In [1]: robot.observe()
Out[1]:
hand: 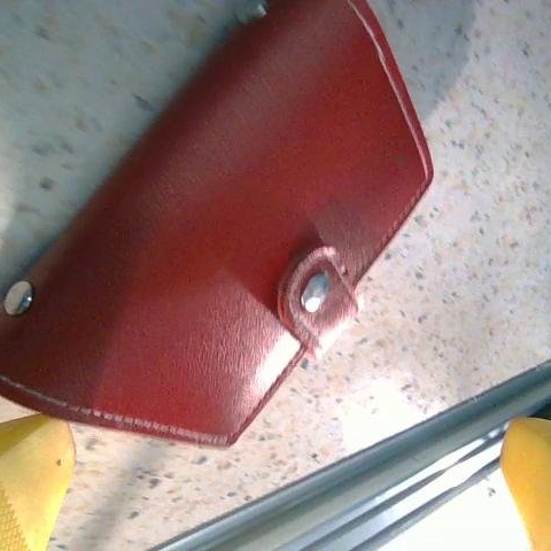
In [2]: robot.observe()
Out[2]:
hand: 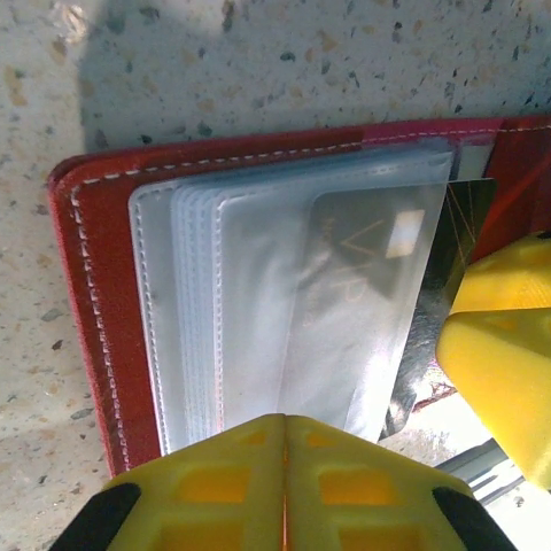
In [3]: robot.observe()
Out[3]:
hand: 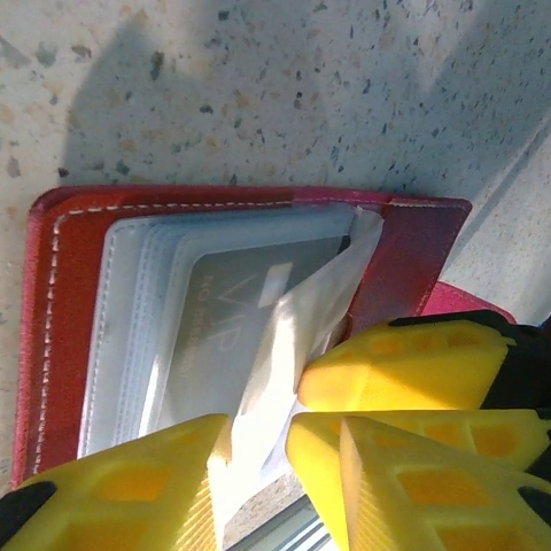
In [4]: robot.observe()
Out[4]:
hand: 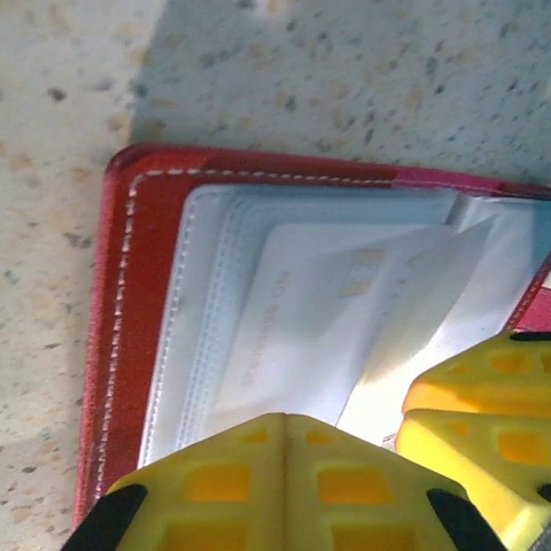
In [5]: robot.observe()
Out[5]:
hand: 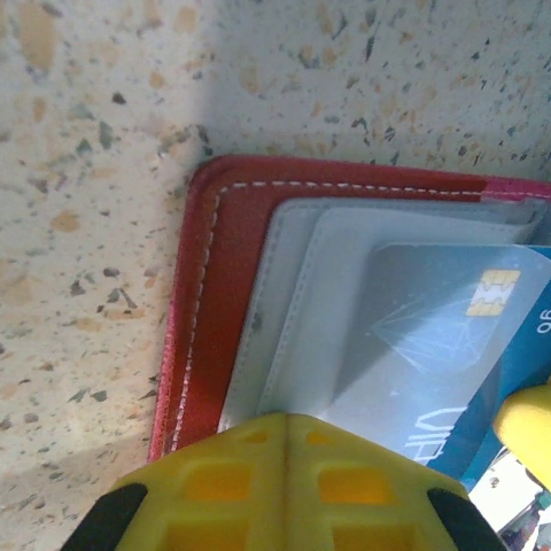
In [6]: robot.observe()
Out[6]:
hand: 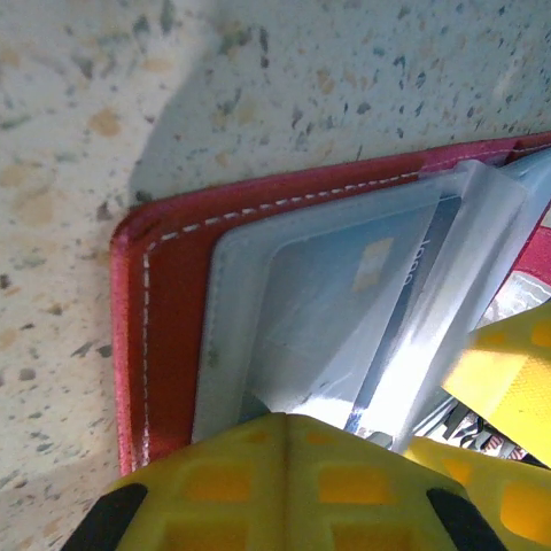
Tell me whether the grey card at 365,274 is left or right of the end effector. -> right
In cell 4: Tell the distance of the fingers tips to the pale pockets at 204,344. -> around 2.7 centimeters
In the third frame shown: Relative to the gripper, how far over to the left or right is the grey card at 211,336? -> left 1.6 centimeters
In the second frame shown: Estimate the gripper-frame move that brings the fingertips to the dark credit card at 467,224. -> right 4.5 centimeters, up 3.4 centimeters, forward 3.7 centimeters
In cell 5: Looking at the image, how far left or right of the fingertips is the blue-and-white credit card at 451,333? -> right 3.6 centimeters
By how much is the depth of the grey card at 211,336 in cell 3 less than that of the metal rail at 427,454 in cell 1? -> 16.5 centimeters
